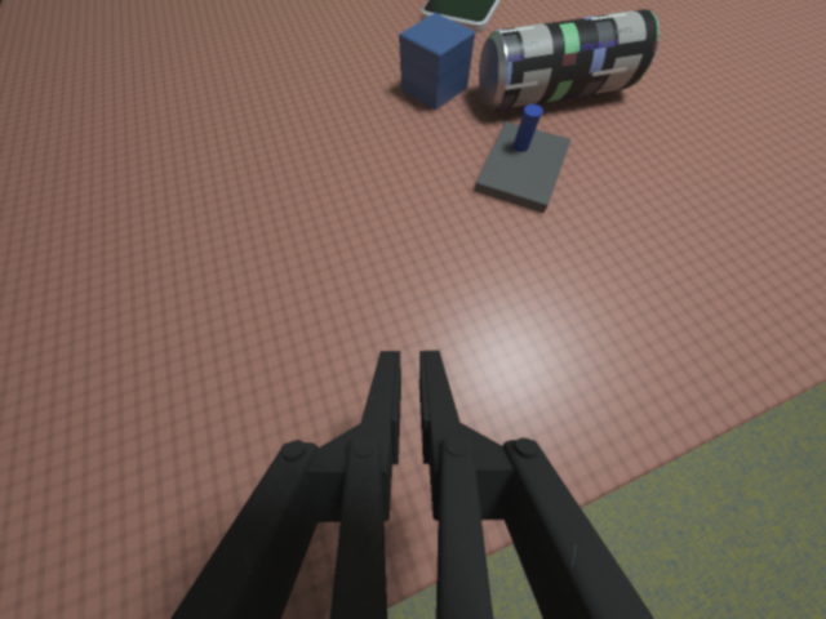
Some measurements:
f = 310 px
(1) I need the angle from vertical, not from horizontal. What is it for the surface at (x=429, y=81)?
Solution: 0°.
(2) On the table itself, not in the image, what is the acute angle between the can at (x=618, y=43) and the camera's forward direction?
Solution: 79°.
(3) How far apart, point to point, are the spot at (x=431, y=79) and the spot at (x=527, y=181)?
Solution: 0.122 m.
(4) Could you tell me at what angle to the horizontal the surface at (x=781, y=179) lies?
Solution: 0°.
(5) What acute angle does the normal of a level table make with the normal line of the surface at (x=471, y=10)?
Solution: 0°.
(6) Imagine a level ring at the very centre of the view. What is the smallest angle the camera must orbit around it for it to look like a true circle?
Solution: 23°.
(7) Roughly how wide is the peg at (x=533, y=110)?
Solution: 0.013 m.
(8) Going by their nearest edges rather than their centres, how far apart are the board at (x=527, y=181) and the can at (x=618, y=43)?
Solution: 0.013 m.
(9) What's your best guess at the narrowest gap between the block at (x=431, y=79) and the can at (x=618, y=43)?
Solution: 0.007 m.
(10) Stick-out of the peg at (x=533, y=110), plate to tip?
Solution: 0.029 m.
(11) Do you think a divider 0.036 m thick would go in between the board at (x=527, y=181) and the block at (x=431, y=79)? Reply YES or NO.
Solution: YES.
